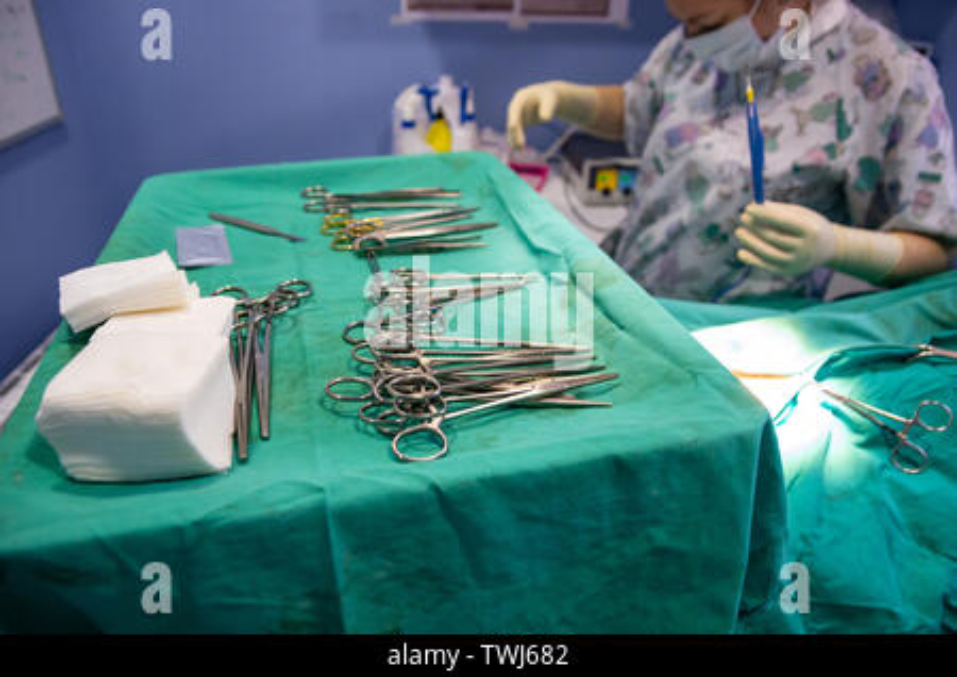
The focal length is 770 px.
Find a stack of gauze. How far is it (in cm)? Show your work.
Position in the image: (147, 397)
Edges: (60, 463), (232, 320)
Size in the image = √((232 − 60)² + (463 − 320)²) = 224 px
Physical size ≈ 15.2 cm
Distance = focal length × physical size ÷ size in the image = 770 × 15.2 ÷ 224 = 52.2 cm
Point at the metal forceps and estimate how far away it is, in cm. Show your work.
Position in the image: (500, 401)
Edges: (392, 448), (615, 373)
Size in the image = √((615 − 392)² + (448 − 373)²) = 235 px
Physical size ≈ 18.8 cm
Distance = focal length × physical size ÷ size in the image = 770 × 18.8 ÷ 235 = 61.6 cm
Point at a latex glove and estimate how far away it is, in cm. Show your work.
Position in the image: (813, 243)
Edges: (736, 230), (900, 258)
Size in the image = √((900 − 736)² + (258 − 230)²) = 166 px
Physical size ≈ 19.2 cm
Distance = focal length × physical size ÷ size in the image = 770 × 19.2 ÷ 166 = 89.1 cm
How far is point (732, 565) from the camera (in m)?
0.604
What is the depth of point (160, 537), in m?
0.487
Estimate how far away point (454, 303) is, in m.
0.757
